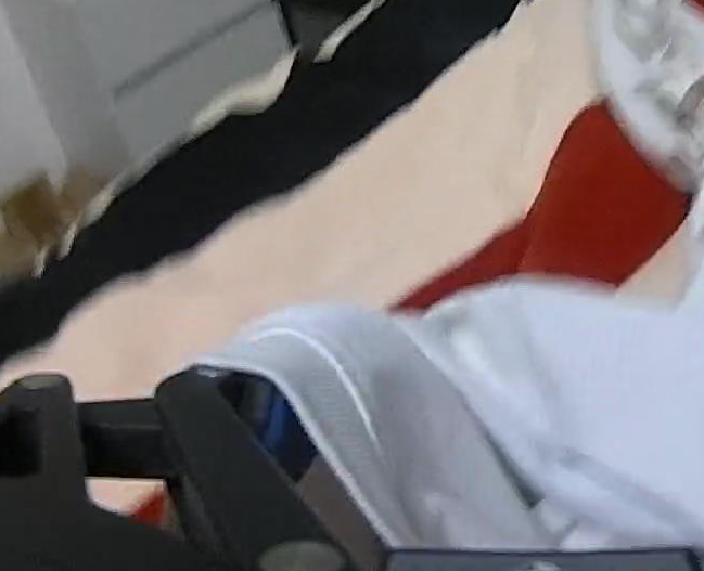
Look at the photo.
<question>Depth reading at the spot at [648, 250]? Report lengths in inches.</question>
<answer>About 13.5 in from the camera.</answer>
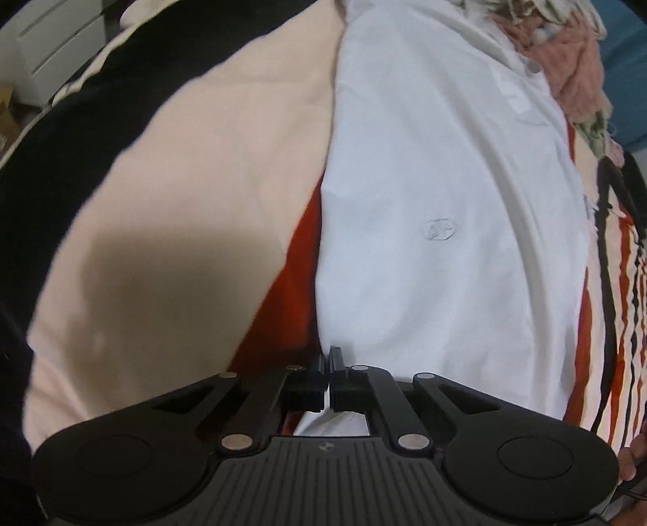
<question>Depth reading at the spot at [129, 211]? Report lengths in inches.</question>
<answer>About 5.6 in from the camera.</answer>
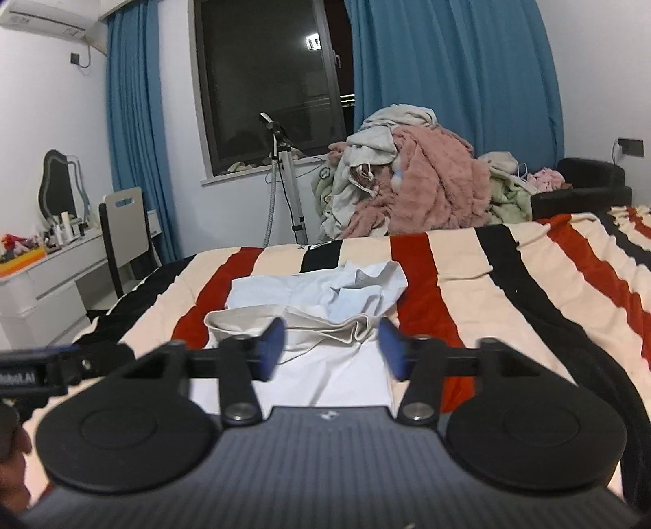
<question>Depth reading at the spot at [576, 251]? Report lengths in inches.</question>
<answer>About 19.2 in from the camera.</answer>
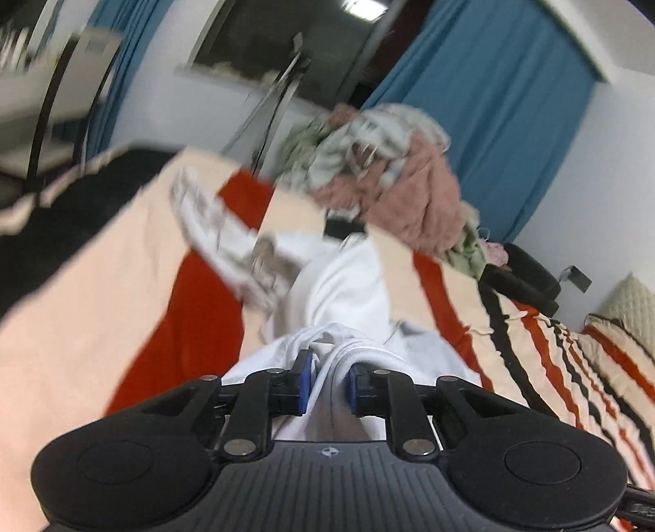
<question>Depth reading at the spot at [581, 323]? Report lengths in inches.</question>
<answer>About 50.5 in from the camera.</answer>
